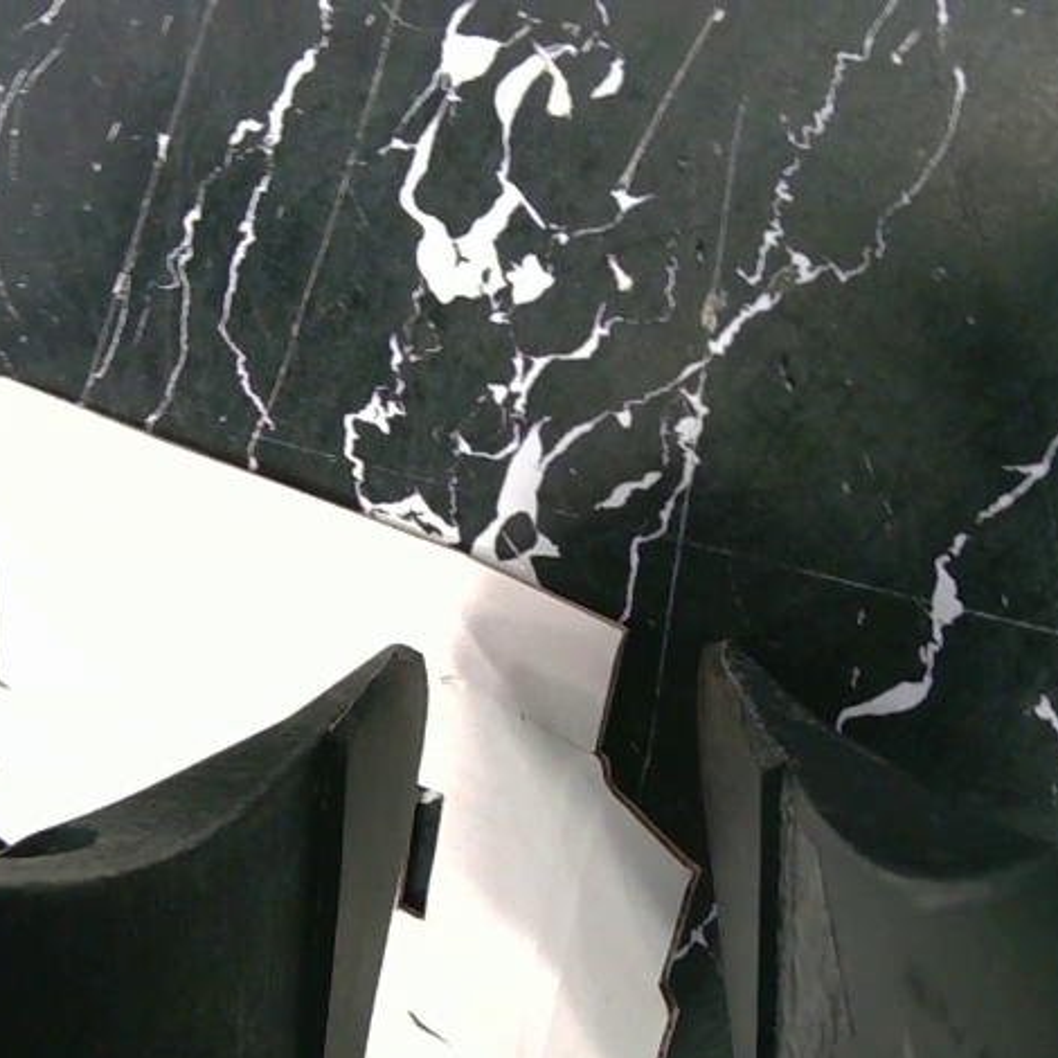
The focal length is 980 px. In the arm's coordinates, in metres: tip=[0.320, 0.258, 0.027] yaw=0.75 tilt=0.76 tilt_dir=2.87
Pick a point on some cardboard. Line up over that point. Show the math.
Cardboard: pixel (70, 595)
Going straight down, the gripper lands at: (595, 639)
Offset right in the image ≈ -0.129 m
Offset up in the image ≈ -0.008 m, ignoring height (the point only appears above the landing spot because of the viewpoint)
Image right, in the arm's axes = (cos(yaw), sin(yaw)) = (cos(0.75), sin(0.75)) = (0.732, 0.682)
Image up, in the arm's axes = (-sin(yaw), cos(yaw)) = (-0.682, 0.732)
Move = offset right × image right + offset up × image up = -0.129 × (0.732, 0.682) + (-0.008) × (-0.682, 0.732) = (-0.089, -0.094) m
New position = tip + move = (0.320, 0.258) + (-0.089, -0.094) = (0.231, 0.164) m
Distance to move = √((-0.089)² + (-0.094)²) = 0.129 m
Lined up before moving (within 0.02 m)? 0.129 ≥ 0.02, so no
